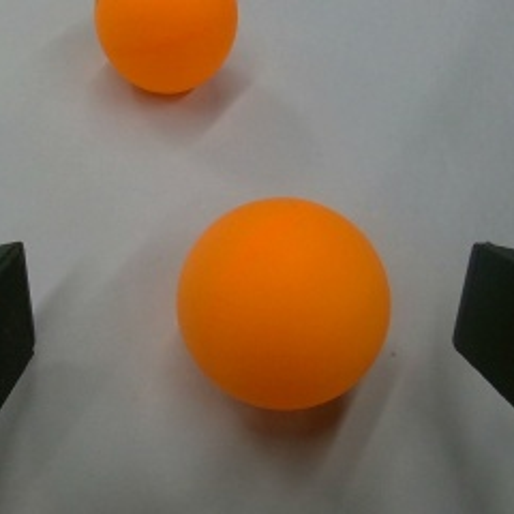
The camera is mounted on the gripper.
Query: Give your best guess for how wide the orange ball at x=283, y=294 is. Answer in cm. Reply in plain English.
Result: A gripper closing on the orange ball at x=283, y=294 needs an opening of about 3.8 centimeters.
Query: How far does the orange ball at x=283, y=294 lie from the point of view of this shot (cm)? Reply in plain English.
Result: The orange ball at x=283, y=294 lies at roughly 7.6 centimeters from the camera.
